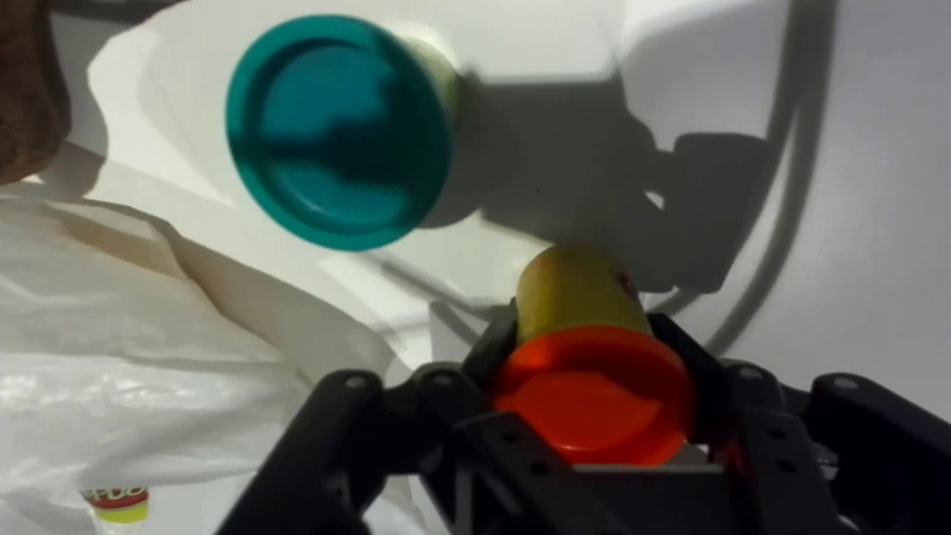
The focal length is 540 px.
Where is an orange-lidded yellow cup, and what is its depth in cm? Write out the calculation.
Location: (594, 402)
Edge pixels: (518, 341), (688, 379)
Apparent span = √((688 - 518)² + (379 - 341)²) = 174 px
Actual span ≈ 4.2 cm
Depth = focal length × actual span / apparent span = 540 × 4.2 / 174 = 13.0 cm
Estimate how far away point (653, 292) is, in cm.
18.2
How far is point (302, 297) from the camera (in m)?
0.207
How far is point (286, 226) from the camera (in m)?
0.132
